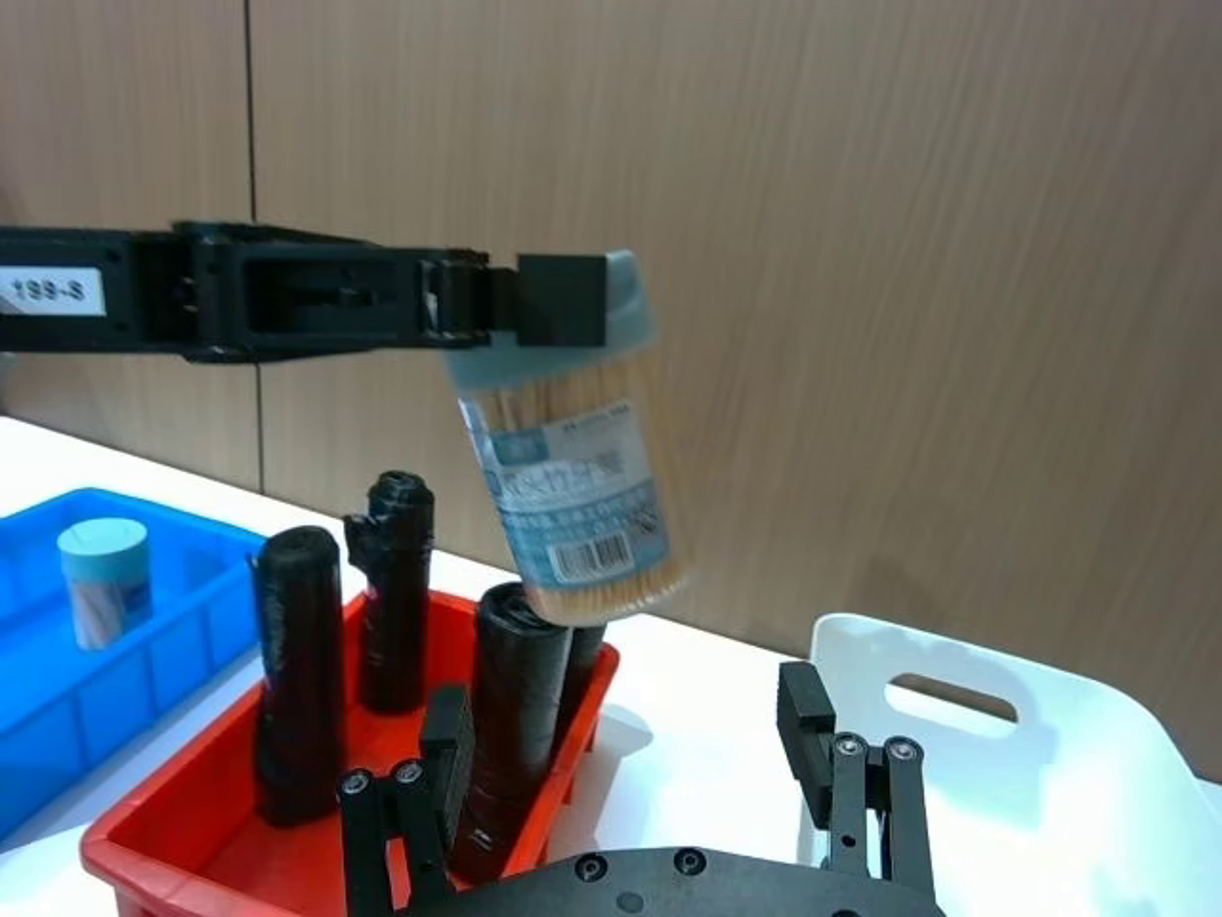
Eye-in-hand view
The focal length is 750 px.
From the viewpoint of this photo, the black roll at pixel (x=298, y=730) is thirty-eight centimetres away.
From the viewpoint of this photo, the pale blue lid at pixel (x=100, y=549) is forty-seven centimetres away.
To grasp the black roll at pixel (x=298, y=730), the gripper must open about four centimetres.
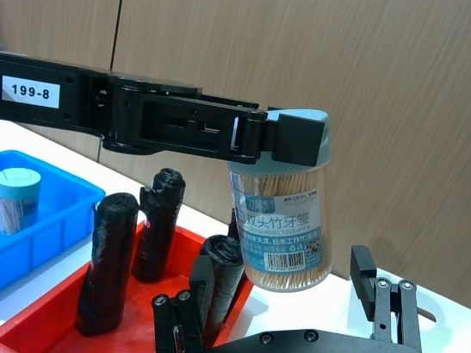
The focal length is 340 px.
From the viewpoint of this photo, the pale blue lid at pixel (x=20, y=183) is forty-four centimetres away.
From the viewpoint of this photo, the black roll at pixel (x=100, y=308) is thirty-six centimetres away.
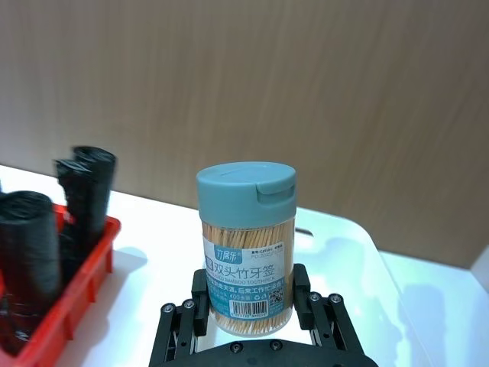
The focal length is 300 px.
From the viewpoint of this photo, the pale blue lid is eleven centimetres away.
